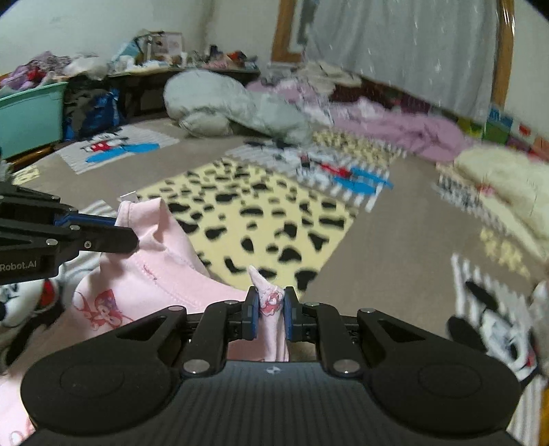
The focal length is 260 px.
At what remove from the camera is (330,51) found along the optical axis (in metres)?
1.202

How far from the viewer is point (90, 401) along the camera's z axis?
35 mm

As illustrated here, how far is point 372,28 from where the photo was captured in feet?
3.289

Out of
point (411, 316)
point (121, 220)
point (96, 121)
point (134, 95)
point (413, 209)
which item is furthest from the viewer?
point (134, 95)

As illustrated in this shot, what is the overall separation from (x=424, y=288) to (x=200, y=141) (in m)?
0.594

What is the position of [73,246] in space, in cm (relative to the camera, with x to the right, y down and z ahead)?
(-11.0, 0.9, 11.0)

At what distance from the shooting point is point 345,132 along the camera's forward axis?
937mm

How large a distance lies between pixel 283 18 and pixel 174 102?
1.296m

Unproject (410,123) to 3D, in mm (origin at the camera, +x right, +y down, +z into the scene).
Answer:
(613, -474, 930)

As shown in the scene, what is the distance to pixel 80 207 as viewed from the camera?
0.308 metres

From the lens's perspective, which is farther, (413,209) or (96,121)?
(96,121)

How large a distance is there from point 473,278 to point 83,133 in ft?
4.750

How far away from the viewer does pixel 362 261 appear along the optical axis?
0.297 m

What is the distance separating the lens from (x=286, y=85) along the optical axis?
1.131 metres

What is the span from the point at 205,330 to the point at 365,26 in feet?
5.280

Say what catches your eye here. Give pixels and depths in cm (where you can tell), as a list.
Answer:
- teal bin (31, 113)
- pale pink garment (161, 274): 13.8 cm

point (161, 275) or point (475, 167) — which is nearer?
point (161, 275)

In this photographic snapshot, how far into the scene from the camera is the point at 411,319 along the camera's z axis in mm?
227
